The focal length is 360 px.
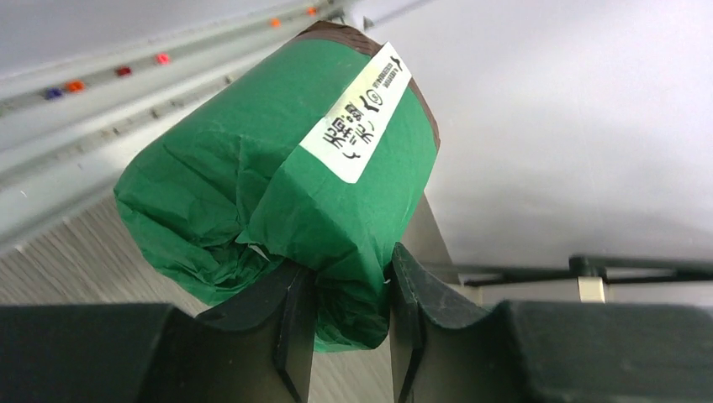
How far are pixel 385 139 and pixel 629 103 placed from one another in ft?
1.506

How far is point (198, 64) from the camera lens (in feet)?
1.014

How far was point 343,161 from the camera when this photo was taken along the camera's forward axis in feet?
0.375

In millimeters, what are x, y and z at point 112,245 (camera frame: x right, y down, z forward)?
(-153, 27, 225)

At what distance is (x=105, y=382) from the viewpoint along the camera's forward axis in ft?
0.097

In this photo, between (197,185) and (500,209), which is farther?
(500,209)

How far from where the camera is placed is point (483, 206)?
1.978 feet

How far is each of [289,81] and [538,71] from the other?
439 millimetres

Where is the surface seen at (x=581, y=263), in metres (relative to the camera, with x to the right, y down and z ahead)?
(0.242, 0.066, 0.388)

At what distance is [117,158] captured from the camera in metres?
0.240

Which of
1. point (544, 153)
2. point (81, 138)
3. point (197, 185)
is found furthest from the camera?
point (544, 153)

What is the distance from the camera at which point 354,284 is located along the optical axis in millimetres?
113

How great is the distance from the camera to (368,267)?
109mm

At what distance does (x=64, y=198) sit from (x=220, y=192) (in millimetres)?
167

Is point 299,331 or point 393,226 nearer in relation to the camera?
point 299,331

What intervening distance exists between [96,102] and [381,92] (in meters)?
0.212

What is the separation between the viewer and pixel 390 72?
0.519 feet
